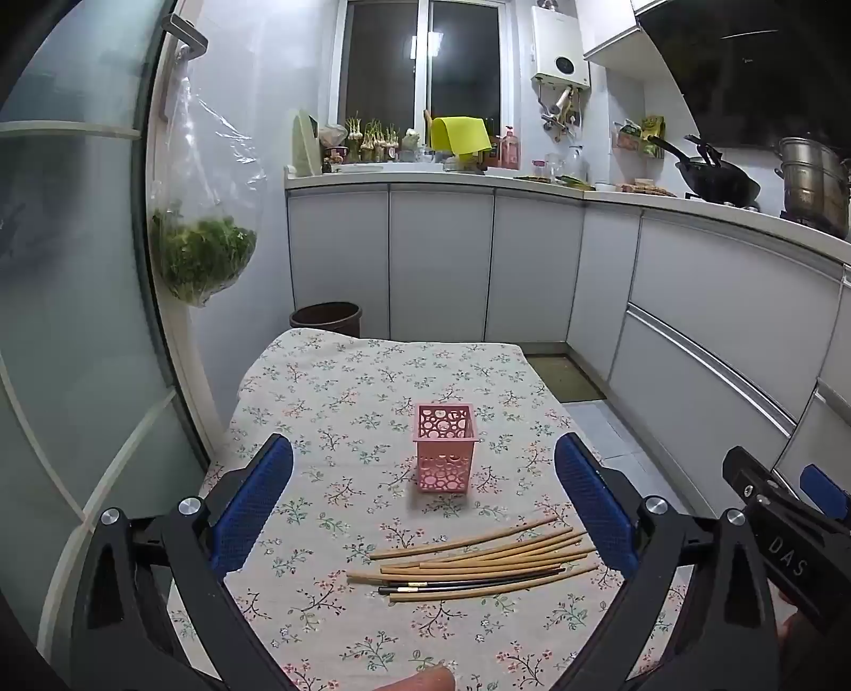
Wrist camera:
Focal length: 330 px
Quick one: is the pink basket near (444, 466) under 10 cm wide? Reply YES or NO.
YES
Work out how far the flowered cloth near (341, 397) is from the pink basket near (444, 466). (in cm)
Approx. 28.6 cm
What's the camera depth reading for the flowered cloth near (341, 397) in cm?
Approx. 60.1 cm
